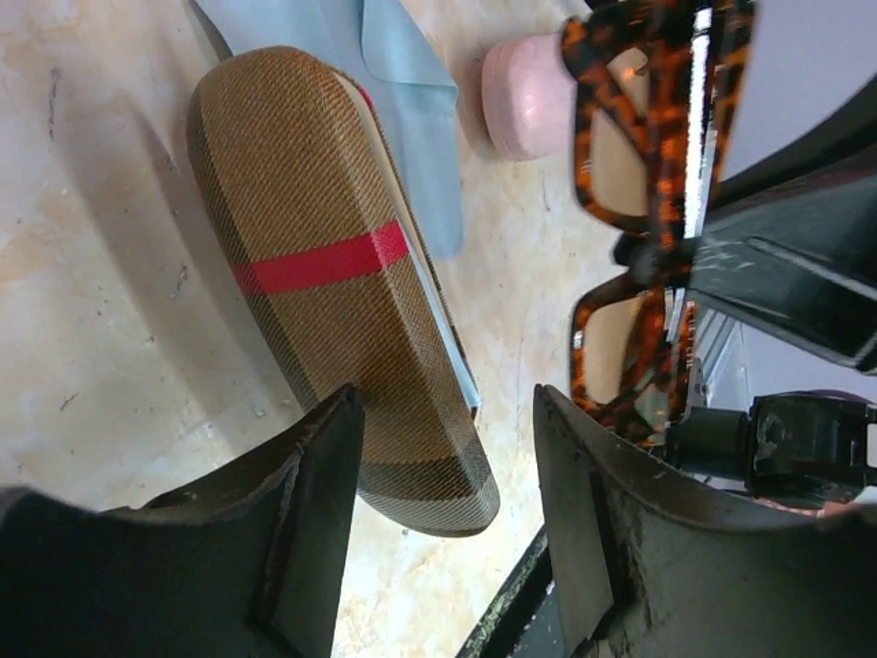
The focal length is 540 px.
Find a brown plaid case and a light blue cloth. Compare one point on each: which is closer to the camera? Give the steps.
Brown plaid case: at (296, 177), depth ≈ 13.7 cm
Light blue cloth: at (376, 44), depth ≈ 22.1 cm
Depths: 13.7 < 22.1
Closer: brown plaid case
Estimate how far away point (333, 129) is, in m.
0.135
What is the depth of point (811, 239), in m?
0.160
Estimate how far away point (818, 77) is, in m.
0.560
